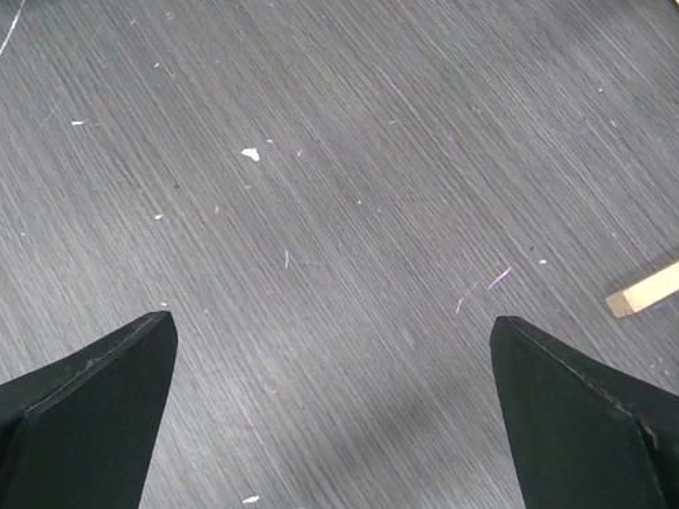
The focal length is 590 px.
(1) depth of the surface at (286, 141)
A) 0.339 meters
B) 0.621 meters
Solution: A
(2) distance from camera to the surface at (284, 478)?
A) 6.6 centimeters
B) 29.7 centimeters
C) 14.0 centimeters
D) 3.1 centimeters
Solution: B
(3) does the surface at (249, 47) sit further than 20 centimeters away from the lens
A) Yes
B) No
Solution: A
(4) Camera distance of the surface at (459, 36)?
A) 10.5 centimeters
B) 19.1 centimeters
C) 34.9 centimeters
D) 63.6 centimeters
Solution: C
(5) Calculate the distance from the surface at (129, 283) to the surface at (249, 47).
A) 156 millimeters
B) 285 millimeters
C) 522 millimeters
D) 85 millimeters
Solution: A
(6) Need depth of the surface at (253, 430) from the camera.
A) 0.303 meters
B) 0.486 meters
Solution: A
